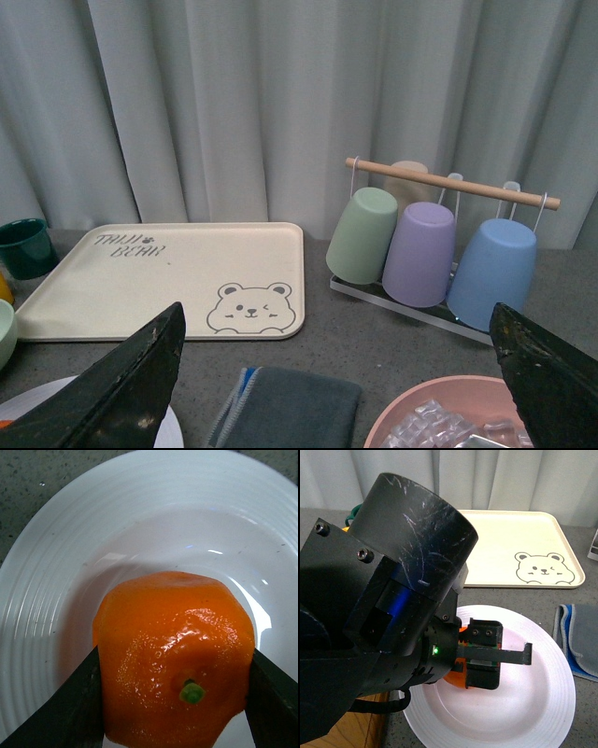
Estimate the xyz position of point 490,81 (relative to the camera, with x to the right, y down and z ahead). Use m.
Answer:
(0.285, -0.220, 0.551)

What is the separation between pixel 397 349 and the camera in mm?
443

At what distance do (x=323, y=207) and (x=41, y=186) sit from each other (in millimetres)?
509

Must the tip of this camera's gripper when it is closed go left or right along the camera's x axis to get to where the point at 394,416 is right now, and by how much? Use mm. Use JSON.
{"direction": "right", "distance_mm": 65}

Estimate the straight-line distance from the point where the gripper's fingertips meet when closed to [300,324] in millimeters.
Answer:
382

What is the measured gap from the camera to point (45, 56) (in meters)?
0.51

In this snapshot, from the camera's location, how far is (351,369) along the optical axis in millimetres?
418

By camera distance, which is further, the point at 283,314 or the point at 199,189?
the point at 199,189

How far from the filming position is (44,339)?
45.1 cm

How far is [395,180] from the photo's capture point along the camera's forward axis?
50.4 cm

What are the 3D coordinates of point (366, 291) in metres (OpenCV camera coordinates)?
(0.093, 0.087, 0.512)

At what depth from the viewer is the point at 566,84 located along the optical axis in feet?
1.76

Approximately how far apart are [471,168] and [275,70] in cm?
35.9

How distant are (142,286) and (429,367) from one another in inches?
15.90

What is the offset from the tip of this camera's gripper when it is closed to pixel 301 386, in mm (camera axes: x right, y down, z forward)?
(-5, 138, 276)

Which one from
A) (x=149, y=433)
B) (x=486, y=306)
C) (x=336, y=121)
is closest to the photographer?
(x=149, y=433)

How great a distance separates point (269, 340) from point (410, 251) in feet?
0.66

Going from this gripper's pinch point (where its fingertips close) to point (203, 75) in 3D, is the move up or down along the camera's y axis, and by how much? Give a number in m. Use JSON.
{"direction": "up", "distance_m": 0.237}

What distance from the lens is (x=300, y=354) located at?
43.6cm

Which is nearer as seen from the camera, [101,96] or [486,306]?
[486,306]

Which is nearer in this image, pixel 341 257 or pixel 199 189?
pixel 341 257

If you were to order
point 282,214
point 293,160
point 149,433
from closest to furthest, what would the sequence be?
point 149,433, point 293,160, point 282,214

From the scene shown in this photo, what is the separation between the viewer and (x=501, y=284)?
0.37m

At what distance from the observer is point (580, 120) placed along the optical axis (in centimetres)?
53.8

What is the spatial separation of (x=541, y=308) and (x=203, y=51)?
1.900 ft

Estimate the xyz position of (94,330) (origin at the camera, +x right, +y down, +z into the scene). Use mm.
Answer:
(-261, 129, 469)

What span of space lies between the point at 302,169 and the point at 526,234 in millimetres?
341
